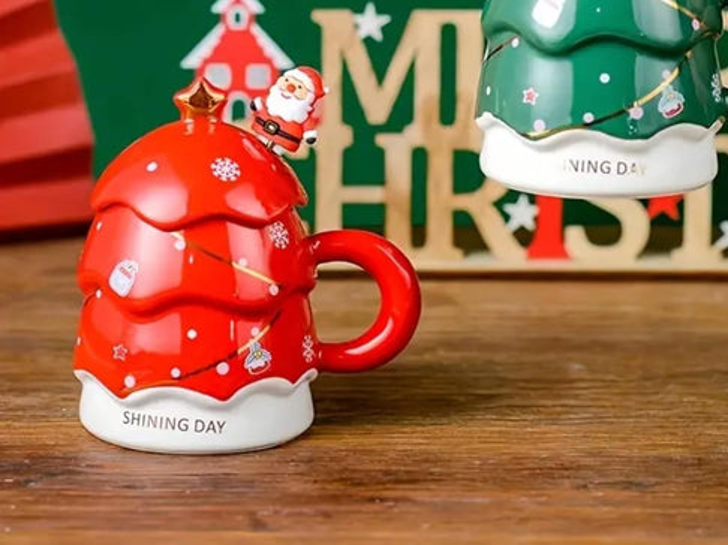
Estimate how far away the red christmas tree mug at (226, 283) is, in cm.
84.0
